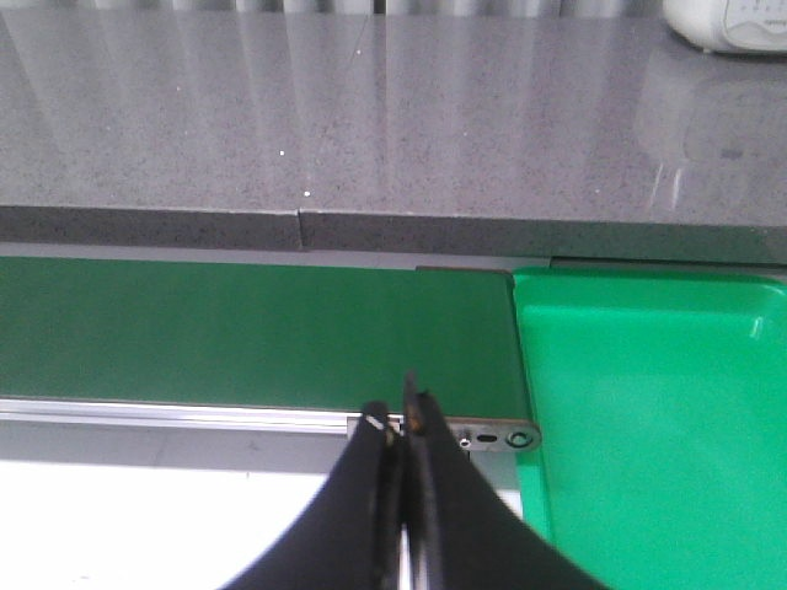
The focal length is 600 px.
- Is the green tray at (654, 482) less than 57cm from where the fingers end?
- yes
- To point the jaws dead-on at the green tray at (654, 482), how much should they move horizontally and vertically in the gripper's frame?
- right 17.9cm, down 20.9cm
